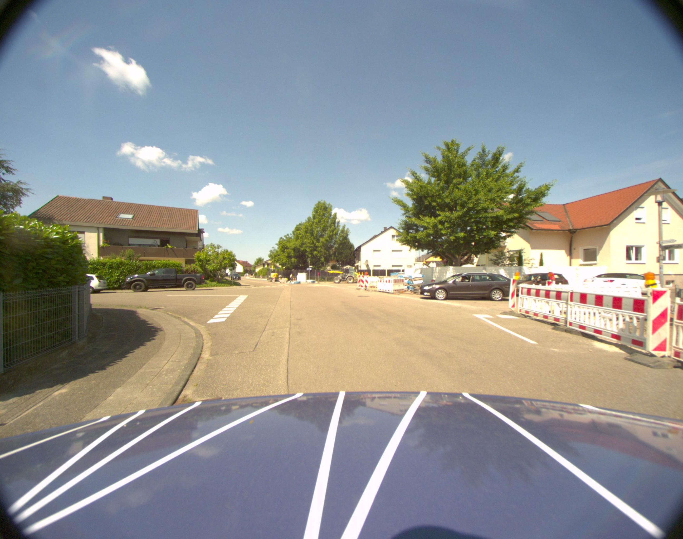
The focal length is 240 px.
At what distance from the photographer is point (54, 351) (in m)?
4.35

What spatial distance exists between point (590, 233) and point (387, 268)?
88.3 ft

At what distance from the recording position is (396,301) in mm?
12923

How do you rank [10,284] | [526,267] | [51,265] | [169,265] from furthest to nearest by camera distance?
[169,265] → [526,267] → [51,265] → [10,284]

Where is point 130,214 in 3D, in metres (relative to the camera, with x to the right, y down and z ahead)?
(-25.42, -6.86, 28.75)

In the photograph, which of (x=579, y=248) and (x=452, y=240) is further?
(x=579, y=248)

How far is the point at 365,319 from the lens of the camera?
26.4 ft

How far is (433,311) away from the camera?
31.9ft

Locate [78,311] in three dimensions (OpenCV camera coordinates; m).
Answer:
(-5.06, 0.75, 4.59)

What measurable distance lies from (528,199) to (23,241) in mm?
20509

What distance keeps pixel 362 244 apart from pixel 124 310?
116ft

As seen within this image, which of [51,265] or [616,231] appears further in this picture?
[616,231]

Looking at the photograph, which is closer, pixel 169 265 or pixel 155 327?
pixel 155 327

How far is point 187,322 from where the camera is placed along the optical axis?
8.41 meters

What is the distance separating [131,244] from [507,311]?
36433 millimetres

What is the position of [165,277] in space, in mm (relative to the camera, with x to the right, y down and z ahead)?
(-15169, 402, 20509)

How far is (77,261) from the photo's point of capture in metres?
5.22

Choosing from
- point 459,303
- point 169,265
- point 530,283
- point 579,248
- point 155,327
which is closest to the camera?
point 155,327

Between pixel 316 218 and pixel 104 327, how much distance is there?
37469mm

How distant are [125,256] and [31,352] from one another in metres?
26.4

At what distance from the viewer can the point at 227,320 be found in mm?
8442

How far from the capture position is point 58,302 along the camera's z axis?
4152 millimetres

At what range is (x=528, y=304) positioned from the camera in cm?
772
